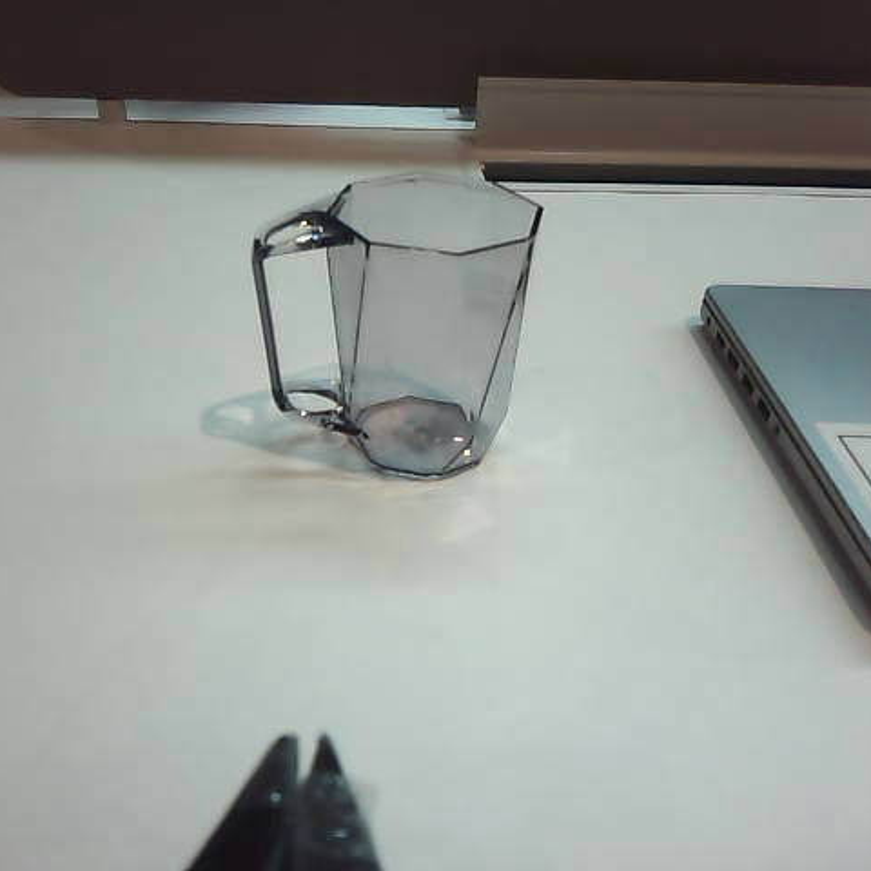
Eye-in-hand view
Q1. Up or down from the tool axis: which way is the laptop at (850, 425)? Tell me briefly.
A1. It's down.

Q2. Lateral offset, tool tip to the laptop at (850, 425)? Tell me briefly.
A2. About 19.8 centimeters to the right.

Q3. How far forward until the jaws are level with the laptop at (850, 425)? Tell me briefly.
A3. About 23.8 centimeters along the axis.

